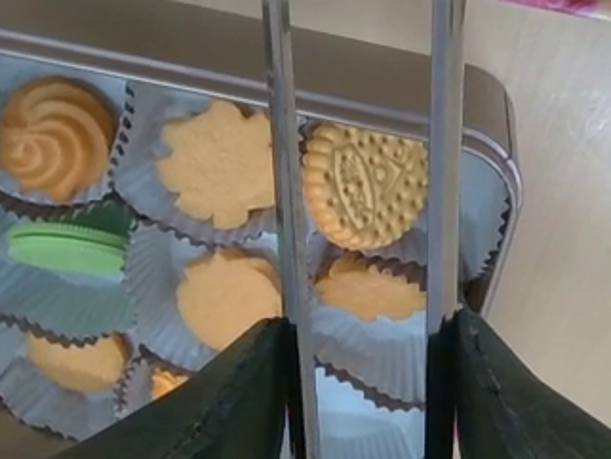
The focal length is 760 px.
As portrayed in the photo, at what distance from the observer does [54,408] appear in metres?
0.333

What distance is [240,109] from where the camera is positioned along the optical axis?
257mm

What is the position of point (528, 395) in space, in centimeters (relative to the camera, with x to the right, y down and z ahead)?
(2.9, 2.2, 9.7)

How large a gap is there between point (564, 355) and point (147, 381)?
0.556 ft

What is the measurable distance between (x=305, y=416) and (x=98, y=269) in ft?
0.515

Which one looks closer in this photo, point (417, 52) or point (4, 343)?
point (417, 52)

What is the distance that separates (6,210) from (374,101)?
14.2cm

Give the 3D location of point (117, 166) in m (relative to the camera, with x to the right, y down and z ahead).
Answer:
(-0.062, -0.021, 0.260)

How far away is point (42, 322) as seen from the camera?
1.002 ft

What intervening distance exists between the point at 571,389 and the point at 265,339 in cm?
21.7

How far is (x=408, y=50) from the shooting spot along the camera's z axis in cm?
24.4

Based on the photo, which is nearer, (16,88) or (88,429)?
(16,88)

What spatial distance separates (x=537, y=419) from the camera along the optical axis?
0.087 metres

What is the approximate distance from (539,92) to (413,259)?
71 millimetres

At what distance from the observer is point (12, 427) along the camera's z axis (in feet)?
1.077

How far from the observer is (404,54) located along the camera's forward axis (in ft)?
0.793

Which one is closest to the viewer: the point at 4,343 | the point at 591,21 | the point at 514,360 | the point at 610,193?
the point at 514,360

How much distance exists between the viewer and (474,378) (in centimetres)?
10.5

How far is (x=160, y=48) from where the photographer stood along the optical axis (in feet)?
0.707

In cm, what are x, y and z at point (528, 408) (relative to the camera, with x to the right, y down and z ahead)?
(2.8, 2.3, 9.2)

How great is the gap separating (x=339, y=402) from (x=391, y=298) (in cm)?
7.5

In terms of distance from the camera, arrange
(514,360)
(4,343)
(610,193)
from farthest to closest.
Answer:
(4,343)
(610,193)
(514,360)
